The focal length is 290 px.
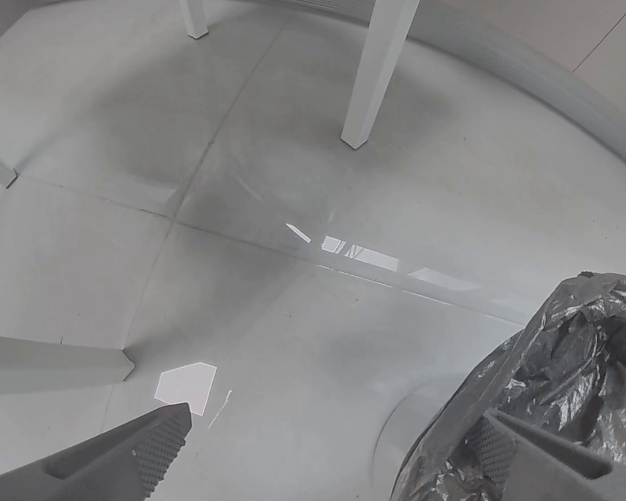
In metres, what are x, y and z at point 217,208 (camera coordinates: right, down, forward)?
(-0.104, -0.046, 0.311)

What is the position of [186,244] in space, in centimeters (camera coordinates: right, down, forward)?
(-13.4, -0.8, 29.5)

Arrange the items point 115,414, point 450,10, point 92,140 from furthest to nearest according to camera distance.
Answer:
point 450,10 → point 92,140 → point 115,414

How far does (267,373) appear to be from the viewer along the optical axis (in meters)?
0.263

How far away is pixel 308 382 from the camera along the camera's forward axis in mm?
264

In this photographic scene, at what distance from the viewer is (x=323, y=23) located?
448 millimetres

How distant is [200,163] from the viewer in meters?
0.329

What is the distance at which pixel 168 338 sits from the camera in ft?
0.864

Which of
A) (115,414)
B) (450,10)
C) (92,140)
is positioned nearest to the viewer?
(115,414)

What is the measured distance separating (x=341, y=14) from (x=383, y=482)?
717mm

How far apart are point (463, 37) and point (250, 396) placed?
25.31 inches

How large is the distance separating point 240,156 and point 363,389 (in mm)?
293

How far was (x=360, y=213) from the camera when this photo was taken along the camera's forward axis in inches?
12.81

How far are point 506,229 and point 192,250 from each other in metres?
0.388

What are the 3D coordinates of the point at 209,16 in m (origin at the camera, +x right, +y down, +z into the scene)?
(-0.189, -0.428, 0.433)

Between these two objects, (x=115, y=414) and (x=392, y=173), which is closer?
(x=115, y=414)

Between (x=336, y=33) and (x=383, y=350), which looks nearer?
(x=383, y=350)

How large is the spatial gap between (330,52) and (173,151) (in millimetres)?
292

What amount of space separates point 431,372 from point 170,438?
27.0 cm

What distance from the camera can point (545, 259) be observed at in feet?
1.110

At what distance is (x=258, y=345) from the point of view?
270 millimetres

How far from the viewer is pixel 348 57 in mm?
417
